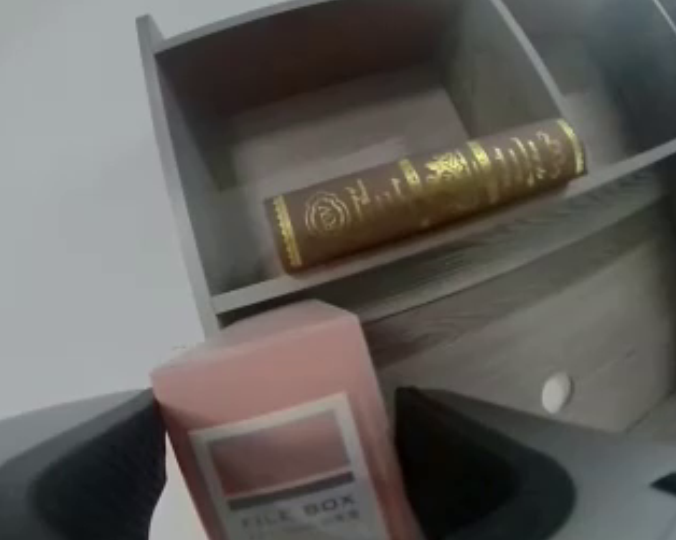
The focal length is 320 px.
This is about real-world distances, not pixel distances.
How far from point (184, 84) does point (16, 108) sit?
0.365 metres

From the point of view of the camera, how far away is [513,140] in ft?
0.628

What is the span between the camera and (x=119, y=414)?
0.189ft

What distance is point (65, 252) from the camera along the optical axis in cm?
31.6

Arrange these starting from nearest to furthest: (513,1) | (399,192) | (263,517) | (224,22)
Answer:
(263,517) → (399,192) → (224,22) → (513,1)

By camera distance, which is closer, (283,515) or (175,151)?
(283,515)

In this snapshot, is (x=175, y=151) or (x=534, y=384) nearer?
(x=175, y=151)

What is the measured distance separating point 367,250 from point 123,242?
296 mm

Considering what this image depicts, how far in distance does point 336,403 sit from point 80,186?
0.427 metres

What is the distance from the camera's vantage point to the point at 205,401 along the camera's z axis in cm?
7.0

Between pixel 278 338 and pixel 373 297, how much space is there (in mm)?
255

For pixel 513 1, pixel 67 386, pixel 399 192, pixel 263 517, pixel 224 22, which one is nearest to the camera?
pixel 263 517

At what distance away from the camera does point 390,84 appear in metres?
0.351

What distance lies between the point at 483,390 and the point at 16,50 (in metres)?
0.863

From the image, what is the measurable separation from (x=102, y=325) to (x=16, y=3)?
67.6cm

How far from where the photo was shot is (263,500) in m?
0.070

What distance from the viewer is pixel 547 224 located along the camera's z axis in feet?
1.134

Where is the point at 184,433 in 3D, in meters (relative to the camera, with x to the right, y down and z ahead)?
(-0.036, 0.041, 0.069)

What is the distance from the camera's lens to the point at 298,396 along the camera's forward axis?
7.2cm

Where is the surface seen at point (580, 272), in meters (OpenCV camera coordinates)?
(0.294, 0.008, 0.362)

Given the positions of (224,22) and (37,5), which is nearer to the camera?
(224,22)

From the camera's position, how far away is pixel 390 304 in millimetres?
326

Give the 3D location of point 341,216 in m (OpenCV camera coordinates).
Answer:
(0.002, -0.029, 0.177)
